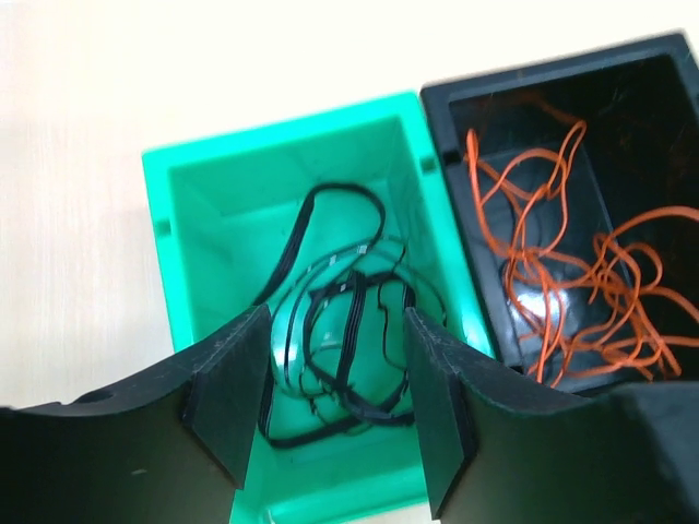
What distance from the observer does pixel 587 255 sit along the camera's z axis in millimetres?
238

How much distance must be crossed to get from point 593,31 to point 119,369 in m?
0.355

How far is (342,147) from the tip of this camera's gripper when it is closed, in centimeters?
8.6

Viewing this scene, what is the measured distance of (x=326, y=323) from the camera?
23.9cm

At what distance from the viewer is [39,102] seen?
26.9 cm

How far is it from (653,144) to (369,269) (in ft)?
0.499

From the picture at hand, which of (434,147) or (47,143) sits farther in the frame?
(47,143)

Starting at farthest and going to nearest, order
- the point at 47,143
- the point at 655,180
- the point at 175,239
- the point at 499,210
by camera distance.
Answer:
the point at 47,143 > the point at 499,210 > the point at 655,180 > the point at 175,239

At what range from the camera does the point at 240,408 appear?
0.377ft

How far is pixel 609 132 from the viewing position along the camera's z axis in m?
0.227

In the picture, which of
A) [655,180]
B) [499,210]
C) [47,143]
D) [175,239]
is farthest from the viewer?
[47,143]

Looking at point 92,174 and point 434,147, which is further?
point 92,174

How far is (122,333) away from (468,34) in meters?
0.279

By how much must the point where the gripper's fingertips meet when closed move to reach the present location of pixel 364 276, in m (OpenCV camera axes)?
(0.012, -0.011, 0.091)

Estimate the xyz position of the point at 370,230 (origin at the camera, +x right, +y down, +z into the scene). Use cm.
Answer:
(1.1, -2.2, 24.8)

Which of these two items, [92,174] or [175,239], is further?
[92,174]

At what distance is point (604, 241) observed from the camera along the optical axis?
0.233 m

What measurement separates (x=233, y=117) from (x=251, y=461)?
198 millimetres

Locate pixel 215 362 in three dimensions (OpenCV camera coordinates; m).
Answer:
(-0.031, 0.021, 0.095)

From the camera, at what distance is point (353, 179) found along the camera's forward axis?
9.30 inches

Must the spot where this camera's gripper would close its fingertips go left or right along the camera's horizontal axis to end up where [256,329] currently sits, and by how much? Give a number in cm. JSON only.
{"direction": "left", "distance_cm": 2.4}

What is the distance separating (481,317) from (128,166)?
0.740 feet

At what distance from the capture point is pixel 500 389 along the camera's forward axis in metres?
0.076

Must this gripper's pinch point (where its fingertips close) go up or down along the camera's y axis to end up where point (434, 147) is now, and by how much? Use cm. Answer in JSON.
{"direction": "up", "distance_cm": 6.7}

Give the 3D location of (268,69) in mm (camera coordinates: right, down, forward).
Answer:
(-53, -126, 269)

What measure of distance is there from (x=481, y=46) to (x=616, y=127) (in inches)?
3.92

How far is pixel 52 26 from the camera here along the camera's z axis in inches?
10.91
